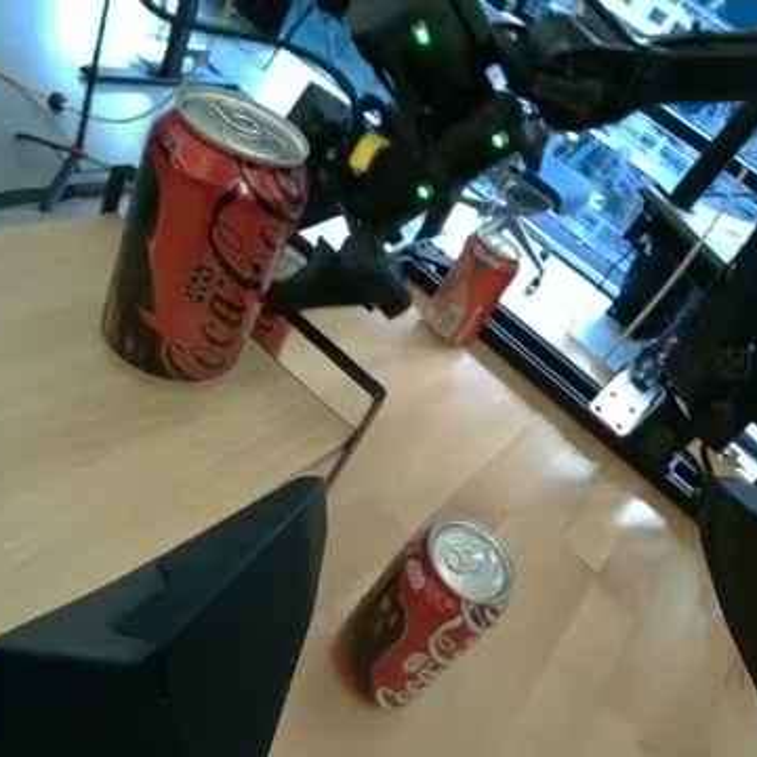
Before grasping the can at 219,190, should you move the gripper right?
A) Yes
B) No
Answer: B
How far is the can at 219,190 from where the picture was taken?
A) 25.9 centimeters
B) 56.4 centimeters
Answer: A
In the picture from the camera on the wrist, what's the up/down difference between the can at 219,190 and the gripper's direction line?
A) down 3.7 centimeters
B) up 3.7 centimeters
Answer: B
